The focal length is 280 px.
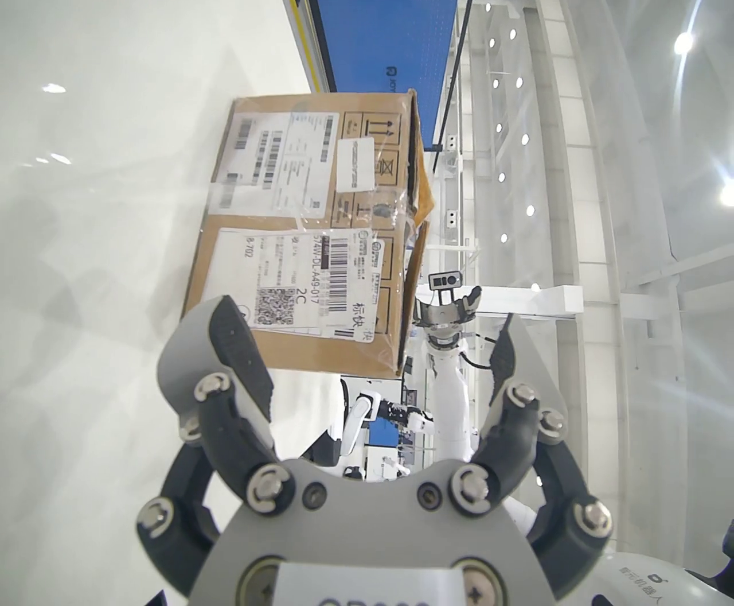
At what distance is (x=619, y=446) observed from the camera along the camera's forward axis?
4172mm

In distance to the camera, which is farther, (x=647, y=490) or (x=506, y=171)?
(x=506, y=171)

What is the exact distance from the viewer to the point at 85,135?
4.88 inches

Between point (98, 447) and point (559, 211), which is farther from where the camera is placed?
point (559, 211)

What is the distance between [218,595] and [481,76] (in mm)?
8715

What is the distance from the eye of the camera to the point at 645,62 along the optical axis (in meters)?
3.519

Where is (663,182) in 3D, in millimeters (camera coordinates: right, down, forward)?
(4117, -1727, 3548)

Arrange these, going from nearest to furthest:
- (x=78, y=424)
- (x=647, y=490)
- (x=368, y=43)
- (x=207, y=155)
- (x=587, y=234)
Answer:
(x=78, y=424) < (x=207, y=155) < (x=368, y=43) < (x=647, y=490) < (x=587, y=234)

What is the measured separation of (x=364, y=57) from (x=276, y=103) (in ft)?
8.234

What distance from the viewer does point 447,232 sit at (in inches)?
258.75

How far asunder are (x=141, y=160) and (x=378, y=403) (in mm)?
2448

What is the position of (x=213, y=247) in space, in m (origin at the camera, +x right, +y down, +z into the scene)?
(-0.124, -0.042, 0.206)

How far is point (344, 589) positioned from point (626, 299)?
5917mm

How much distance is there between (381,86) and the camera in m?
2.269

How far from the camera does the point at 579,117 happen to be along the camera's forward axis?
4.810 meters

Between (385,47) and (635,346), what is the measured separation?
5257 mm

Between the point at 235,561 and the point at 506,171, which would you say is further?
the point at 506,171

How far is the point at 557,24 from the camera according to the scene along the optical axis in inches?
195.12

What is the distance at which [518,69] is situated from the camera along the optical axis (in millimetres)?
5676

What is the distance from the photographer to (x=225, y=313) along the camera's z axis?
98mm

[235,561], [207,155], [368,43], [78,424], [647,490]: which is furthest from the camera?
[647,490]

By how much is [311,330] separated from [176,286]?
10.5 centimetres

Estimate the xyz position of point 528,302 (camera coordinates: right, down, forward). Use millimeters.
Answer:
(3005, -5, 5335)
